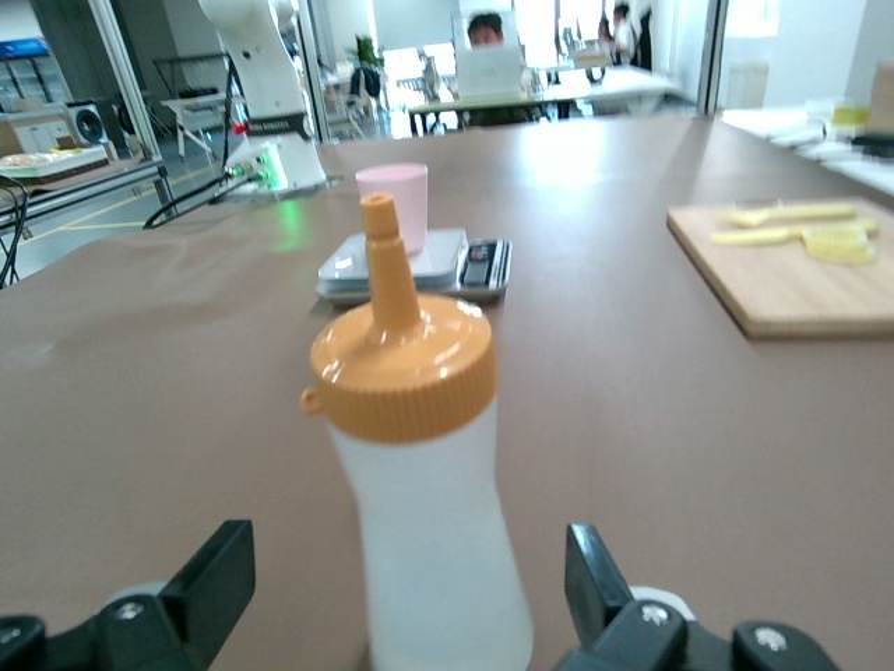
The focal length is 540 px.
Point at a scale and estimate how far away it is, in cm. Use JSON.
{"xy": [454, 266], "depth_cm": 55.6}
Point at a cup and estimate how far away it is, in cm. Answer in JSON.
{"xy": [405, 181], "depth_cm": 53.8}
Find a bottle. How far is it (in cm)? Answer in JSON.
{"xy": [405, 364], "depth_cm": 13.8}
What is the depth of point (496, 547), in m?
0.18
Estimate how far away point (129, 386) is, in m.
0.46
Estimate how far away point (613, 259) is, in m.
0.62
